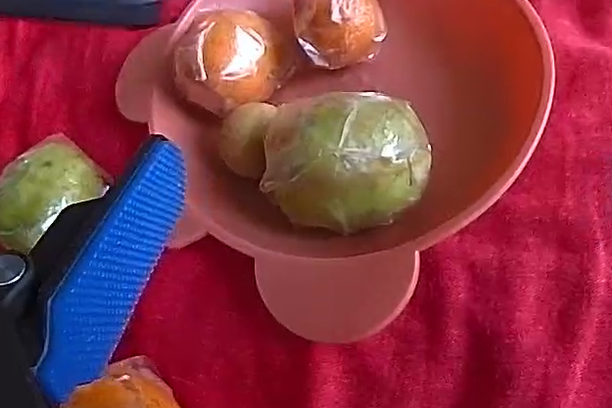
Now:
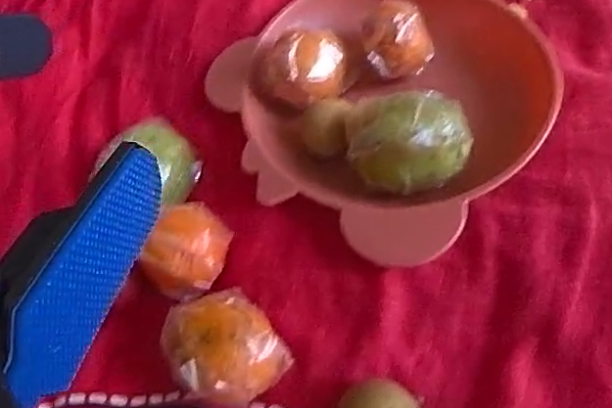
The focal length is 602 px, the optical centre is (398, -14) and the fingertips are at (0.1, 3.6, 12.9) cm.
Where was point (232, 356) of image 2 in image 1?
out of view
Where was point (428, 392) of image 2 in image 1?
out of view
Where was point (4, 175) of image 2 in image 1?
out of view
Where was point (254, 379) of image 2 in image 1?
out of view
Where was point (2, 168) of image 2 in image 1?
out of view
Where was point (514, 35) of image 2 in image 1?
[493, 1]
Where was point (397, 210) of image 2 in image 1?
[327, 260]
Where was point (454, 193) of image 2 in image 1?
[407, 235]
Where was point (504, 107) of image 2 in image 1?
[481, 103]
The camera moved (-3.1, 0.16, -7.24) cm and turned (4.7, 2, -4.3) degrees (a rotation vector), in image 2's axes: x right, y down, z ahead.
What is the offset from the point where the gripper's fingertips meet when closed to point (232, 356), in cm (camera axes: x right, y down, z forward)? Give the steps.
In image 1: out of view, so can't triangulate
Depth by eye ≈ 17.2 cm
Right of the camera ≈ -5.7 cm
Down from the camera ≈ 12.7 cm
Offset = (right, down, depth) - fingertips = (-5.7, 12.7, 17.2) - (0.1, 3.6, 12.9) = (-5.8, 9.1, 4.3) cm
Would closing now pinch that exact spot? no
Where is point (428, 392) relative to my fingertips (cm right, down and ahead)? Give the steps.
In image 1: out of view, so can't triangulate
Depth by eye ≈ 17.4 cm
Right of the camera ≈ 1.0 cm
Down from the camera ≈ 14.1 cm
Offset = (right, down, depth) - fingertips = (1.0, 14.1, 17.4) - (0.1, 3.6, 12.9) = (0.9, 10.5, 4.5) cm
Would closing now pinch that exact spot? no
